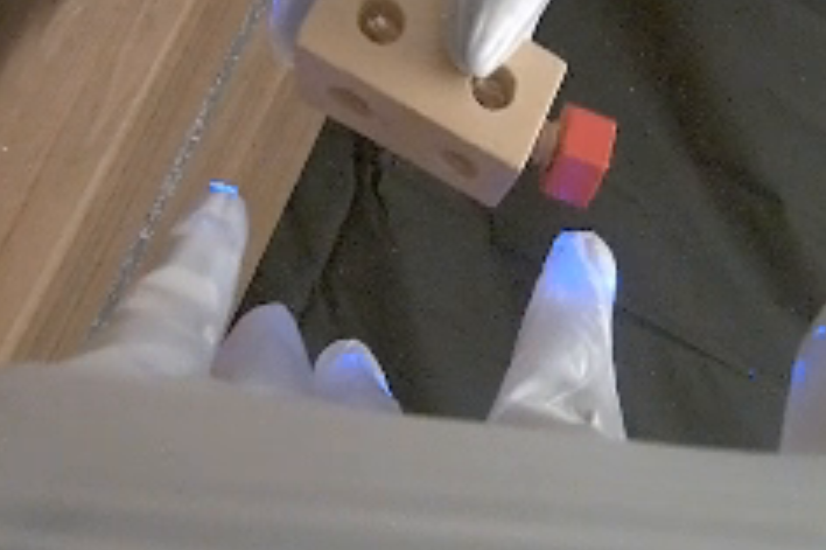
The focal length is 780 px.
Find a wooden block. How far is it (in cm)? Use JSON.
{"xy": [428, 75], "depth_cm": 19.7}
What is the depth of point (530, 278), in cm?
73.1
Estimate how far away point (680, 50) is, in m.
0.818
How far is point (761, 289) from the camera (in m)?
0.770
